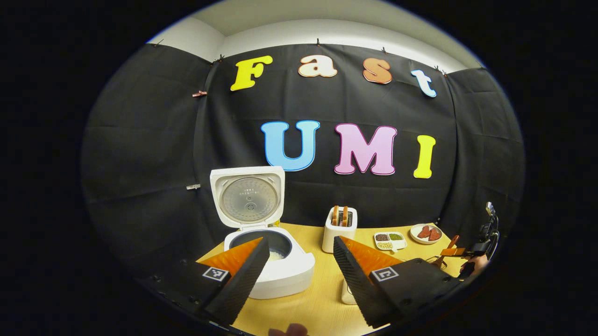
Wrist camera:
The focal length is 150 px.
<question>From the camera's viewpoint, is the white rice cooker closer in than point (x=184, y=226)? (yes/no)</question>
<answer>Yes</answer>
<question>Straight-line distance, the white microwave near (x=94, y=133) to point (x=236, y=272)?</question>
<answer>Not in view</answer>
